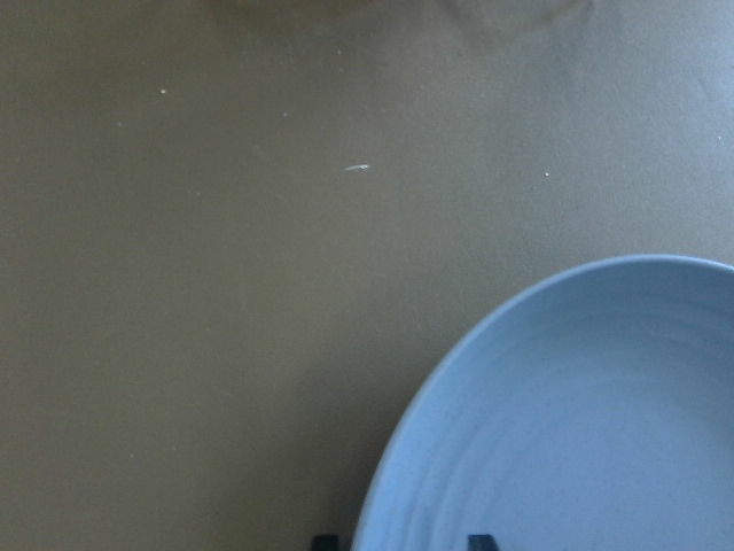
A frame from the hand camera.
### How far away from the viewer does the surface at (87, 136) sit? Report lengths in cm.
Roughly 17.3 centimeters.

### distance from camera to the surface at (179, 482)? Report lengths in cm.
Roughly 15.5 centimeters.

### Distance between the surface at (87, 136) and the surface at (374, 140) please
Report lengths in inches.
Roughly 3.8 inches.

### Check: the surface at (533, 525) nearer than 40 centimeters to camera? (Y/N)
Y.

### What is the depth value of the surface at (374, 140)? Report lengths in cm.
Roughly 19.6 centimeters.

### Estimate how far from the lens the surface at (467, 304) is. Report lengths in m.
Roughly 0.189 meters.

